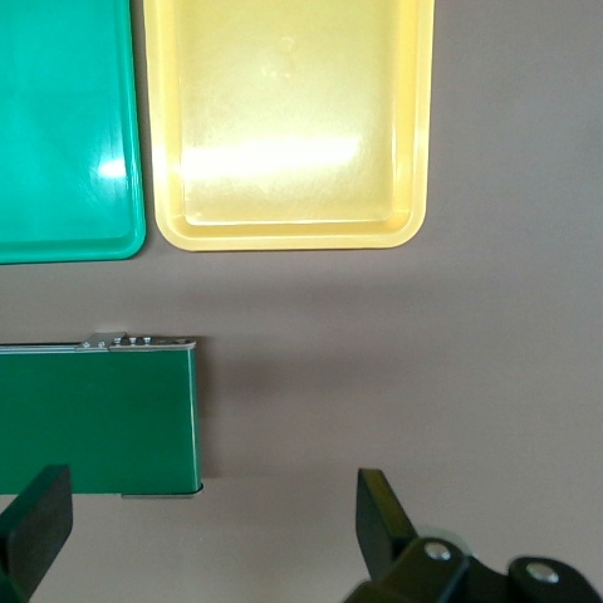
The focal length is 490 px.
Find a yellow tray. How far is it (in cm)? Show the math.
Pixel: (290, 103)
Edge pixels: (152, 124), (427, 124)
Span in the image = 427 − 152 = 275 px
Real span ≈ 26.4 cm
Distance from the camera = focal length × real span / span in the image = 490 × 26.4 / 275 = 47.0 cm
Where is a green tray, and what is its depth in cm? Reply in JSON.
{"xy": [9, 94], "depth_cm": 48.9}
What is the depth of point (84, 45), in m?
0.477
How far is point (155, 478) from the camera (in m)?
0.486
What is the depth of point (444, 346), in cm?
52.1
